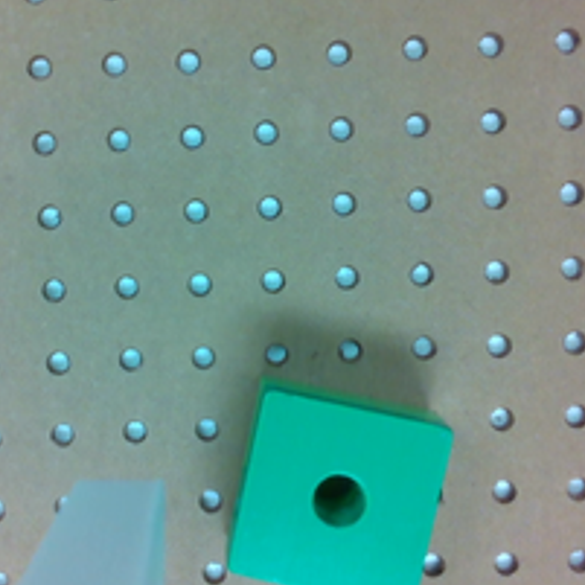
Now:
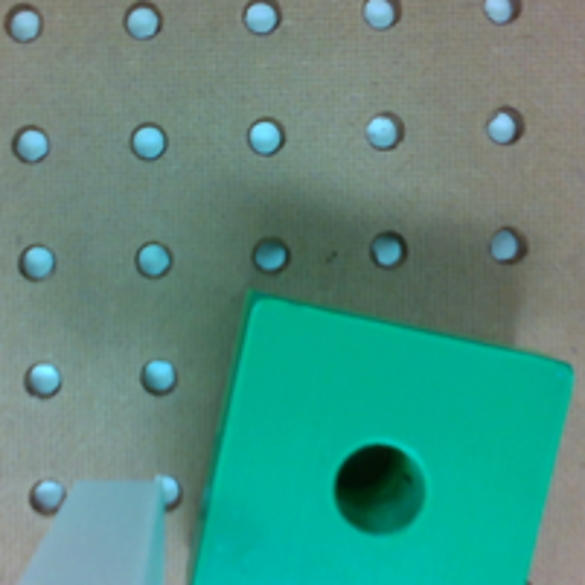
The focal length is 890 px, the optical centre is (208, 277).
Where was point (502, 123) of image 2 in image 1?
[420, 270]
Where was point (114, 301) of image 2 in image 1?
[179, 382]
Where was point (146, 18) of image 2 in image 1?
[198, 208]
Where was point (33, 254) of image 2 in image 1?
[128, 353]
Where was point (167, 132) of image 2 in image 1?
[211, 278]
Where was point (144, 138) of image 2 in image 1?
[196, 281]
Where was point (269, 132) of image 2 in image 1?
[275, 276]
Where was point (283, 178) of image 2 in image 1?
[284, 306]
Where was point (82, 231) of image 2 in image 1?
[159, 339]
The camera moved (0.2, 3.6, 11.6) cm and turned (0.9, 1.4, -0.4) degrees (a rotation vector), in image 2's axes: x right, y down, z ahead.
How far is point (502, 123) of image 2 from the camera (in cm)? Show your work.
Same point in image 1: (420, 270)
Lens distortion: small
Corrected for the turn = (420, 270) rotated by (-0.9, -1.4, 0.4) degrees = (397, 285)
Parallax in y = 285 - 123 = 162 px
Pixels from centre = 285 - 277 = 8 px
Depth = (focal length × move down - pixels from centre × move ahead) / parallax = (890 × 3.6 - 8 × 11.6) / 162 = (3204 - 92.8) / 162 = 3111.2 / 162 = 19.2 cm
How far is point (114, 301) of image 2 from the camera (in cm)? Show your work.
Same point in image 1: (179, 382)
Lens distortion: small
Corrected for the turn = (179, 382) rotated by (-0.9, -1.4, 0.4) degrees = (156, 396)
Parallax in y = 396 - 301 = 95 px
Pixels from centre = 396 - 277 = 119 px
Depth = (focal length × move down - pixels from centre × move ahead) / parallax = (890 × 3.6 - 119 × 11.6) / 95 = (3204 - 1380.4) / 95 = 1823.6 / 95 = 19.2 cm
